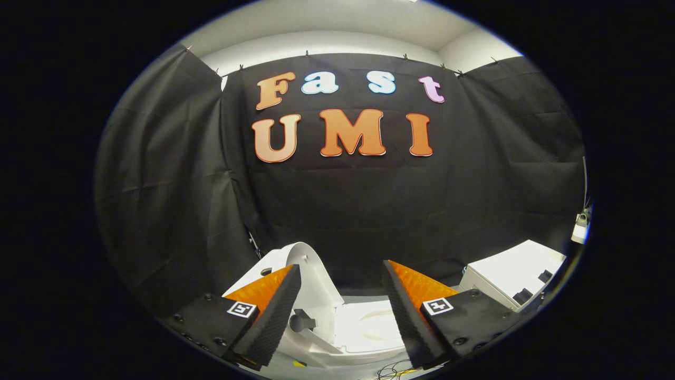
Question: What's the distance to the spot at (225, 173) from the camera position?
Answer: 92.1 centimetres

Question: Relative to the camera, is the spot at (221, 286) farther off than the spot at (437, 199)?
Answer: no

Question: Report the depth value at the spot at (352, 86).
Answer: 97.0 centimetres

